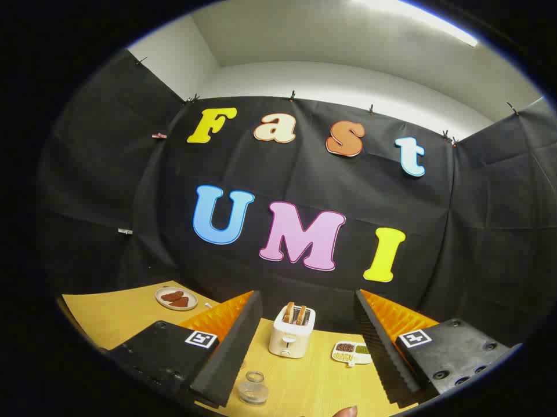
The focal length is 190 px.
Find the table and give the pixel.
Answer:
[108, 315]

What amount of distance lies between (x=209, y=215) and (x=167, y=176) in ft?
1.546

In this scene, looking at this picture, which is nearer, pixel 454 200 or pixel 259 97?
pixel 454 200

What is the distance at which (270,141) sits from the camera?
0.940 metres

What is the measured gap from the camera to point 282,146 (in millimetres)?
917

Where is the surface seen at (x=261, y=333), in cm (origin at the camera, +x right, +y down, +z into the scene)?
(-9.2, 55.7, 59.3)

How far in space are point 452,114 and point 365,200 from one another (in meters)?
1.117

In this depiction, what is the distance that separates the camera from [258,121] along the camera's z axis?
0.989 m

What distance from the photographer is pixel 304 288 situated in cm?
76.4

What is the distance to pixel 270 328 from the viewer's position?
2.092 feet

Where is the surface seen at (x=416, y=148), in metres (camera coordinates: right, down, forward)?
(0.714, -0.386, 0.772)

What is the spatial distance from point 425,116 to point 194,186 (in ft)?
4.886

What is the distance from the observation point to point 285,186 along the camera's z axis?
2.861ft

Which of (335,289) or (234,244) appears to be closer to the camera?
(335,289)

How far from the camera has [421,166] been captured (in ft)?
2.464

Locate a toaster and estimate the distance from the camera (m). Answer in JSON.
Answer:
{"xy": [291, 333], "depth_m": 0.424}

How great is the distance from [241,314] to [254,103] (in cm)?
125.9

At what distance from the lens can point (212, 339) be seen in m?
0.066
